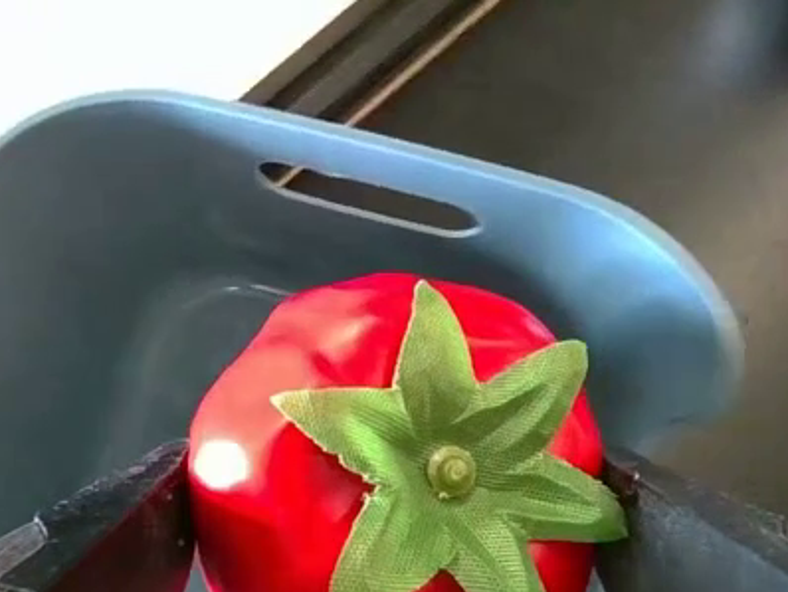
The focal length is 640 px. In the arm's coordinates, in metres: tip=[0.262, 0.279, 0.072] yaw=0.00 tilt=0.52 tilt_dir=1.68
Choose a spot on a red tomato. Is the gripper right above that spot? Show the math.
Red tomato: pixel (278, 497)
Going straight down, the gripper lands at: (396, 473)
Gap right in the image: about -0.017 m
Gap up in the image: about -0.003 m
Image right, in the arm's axes = (cos(yaw), sin(yaw)) = (cos(0.00), sin(0.00)) = (1.000, 0.000)
Image up, in the arm's axes = (-sin(yaw), cos(yaw)) = (0.000, 1.000)
Move = gap right * image right + gap up * image up = -0.017 * (1.000, 0.000) + (-0.003) * (0.000, 1.000) = (-0.017, -0.003) m
New position = tip + move = (0.262, 0.279) + (-0.017, -0.003) = (0.245, 0.276) m
Distance to move = sqrt((-0.017)^2 + (-0.003)^2) = 0.017 m
Lined up (within 0.02 m)? 0.017 < 0.02, so yes
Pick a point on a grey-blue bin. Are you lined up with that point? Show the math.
Grey-blue bin: pixel (123, 254)
Going straight down, the gripper lands at: (396, 473)
Gap right in the image: about -0.065 m
Gap up in the image: about 0.054 m
Image right, in the arm's axes = (cos(yaw), sin(yaw)) = (cos(0.00), sin(0.00)) = (1.000, 0.000)
Image up, in the arm's axes = (-sin(yaw), cos(yaw)) = (0.000, 1.000)
Move = gap right * image right + gap up * image up = -0.065 * (1.000, 0.000) + 0.054 * (0.000, 1.000) = (-0.065, 0.054) m
New position = tip + move = (0.262, 0.279) + (-0.065, 0.054) = (0.197, 0.333) m
Distance to move = sqrt((-0.065)^2 + 0.054^2) = 0.085 m
Lined up (within 0.02 m)? 0.085 >= 0.02, so no
